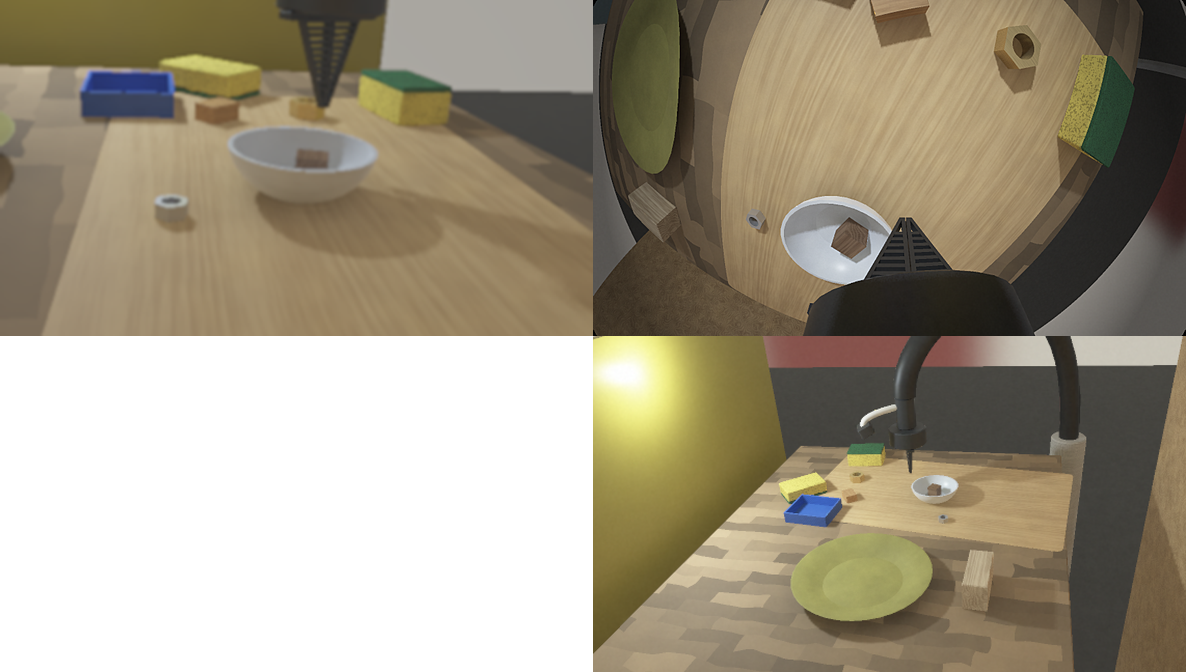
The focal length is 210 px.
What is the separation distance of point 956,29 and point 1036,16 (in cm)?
7.9

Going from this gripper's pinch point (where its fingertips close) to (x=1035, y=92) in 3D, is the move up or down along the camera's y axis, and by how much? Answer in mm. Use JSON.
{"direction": "up", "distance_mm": 99}

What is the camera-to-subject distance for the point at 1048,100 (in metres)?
0.143

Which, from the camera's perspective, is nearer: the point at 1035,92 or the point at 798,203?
the point at 1035,92

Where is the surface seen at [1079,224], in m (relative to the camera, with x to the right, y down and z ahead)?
(1.854, 0.550, 1.403)

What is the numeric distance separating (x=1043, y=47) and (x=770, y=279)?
0.425 metres

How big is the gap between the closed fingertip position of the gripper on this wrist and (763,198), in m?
0.147

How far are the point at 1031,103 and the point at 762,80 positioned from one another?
0.743 feet

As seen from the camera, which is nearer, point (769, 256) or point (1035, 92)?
point (1035, 92)

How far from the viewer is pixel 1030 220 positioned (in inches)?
7.77

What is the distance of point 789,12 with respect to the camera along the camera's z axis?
118mm

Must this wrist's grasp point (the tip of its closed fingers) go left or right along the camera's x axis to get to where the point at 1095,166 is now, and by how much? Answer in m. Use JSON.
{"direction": "right", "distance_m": 0.242}

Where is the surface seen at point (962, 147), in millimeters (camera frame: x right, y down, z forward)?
(60, -17, 163)

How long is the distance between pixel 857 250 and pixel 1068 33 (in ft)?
0.928

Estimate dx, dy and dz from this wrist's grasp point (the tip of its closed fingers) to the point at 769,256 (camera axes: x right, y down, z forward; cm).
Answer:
(-16.6, 7.9, 8.7)

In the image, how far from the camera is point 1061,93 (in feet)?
0.457

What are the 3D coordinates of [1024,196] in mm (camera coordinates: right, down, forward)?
(139, 29, 184)

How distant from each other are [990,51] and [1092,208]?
2.290 meters

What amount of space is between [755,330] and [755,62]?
2.068 feet

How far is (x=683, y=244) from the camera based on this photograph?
0.782 ft

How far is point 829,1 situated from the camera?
0.382 feet

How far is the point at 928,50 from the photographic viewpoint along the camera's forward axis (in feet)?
0.436

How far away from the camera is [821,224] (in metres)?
0.192

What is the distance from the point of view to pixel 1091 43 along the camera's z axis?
0.373 ft
